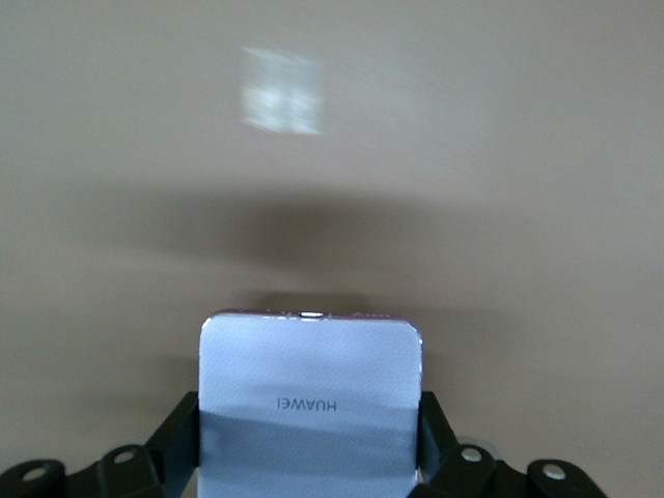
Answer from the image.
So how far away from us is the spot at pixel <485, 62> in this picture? The spot at pixel <485, 62> sits about 0.166 m away.
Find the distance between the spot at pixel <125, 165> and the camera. The camera is 0.173 m from the spot at pixel <125, 165>.
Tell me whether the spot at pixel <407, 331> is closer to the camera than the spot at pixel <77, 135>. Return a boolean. True
